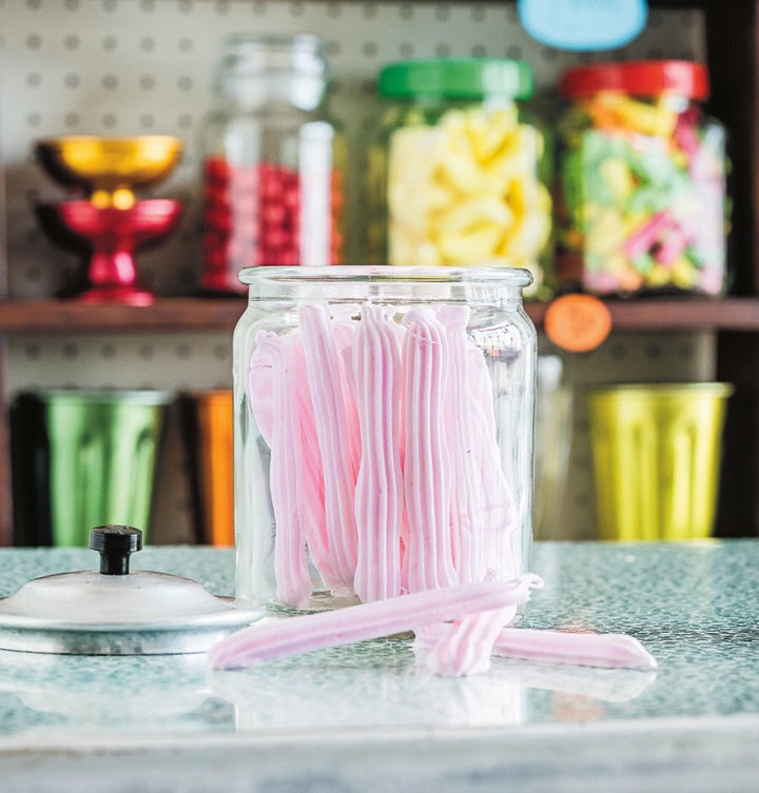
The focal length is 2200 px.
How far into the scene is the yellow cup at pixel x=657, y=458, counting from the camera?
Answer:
168 cm
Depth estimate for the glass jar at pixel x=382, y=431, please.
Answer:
97 cm
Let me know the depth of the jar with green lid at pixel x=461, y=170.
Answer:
163 cm
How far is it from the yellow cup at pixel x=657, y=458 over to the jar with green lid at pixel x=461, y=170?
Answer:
27 cm
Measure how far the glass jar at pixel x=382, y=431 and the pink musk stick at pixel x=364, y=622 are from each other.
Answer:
9 cm
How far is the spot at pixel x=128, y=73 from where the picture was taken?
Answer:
181 cm
